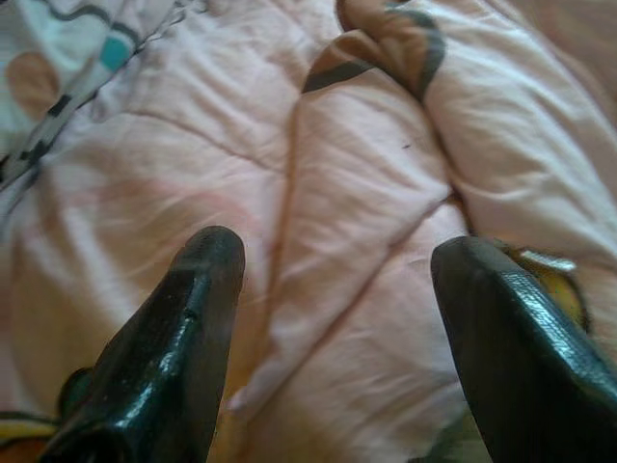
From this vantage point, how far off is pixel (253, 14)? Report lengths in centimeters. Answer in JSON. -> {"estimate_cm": 31.6}
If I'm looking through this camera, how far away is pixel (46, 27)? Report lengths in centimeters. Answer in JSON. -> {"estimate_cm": 21.8}
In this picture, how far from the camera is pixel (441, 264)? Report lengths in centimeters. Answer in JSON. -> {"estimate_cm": 10.0}
